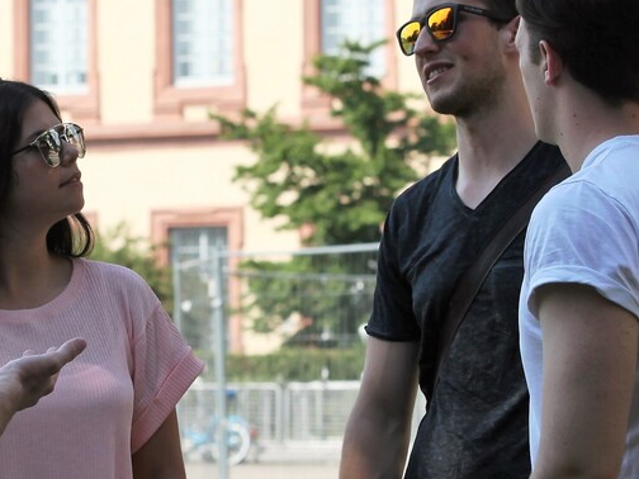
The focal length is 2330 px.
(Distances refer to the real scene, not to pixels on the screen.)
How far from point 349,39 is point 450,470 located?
3013 centimetres

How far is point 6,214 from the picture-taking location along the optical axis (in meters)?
3.86

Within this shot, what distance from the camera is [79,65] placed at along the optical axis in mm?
40463

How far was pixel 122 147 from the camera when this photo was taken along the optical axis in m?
39.7

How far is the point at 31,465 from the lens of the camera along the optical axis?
379cm

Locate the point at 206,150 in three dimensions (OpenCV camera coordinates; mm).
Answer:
(-1914, -1505, 39295)

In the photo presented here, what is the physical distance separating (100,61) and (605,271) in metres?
37.6

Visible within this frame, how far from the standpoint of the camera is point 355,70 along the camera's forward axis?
3084cm

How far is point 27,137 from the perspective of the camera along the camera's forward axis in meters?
3.85

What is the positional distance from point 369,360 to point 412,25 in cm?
58

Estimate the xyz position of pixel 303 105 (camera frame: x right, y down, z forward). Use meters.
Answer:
(-0.27, -2.19, 38.39)

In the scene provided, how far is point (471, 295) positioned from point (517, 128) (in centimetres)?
34

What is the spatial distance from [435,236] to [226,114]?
1386 inches

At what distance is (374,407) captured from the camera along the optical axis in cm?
405

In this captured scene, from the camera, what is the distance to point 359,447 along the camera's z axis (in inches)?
160

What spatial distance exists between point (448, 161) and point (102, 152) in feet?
118

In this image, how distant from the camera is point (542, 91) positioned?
10.2ft

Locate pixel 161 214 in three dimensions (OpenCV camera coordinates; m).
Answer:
(-2.68, -0.42, 39.56)
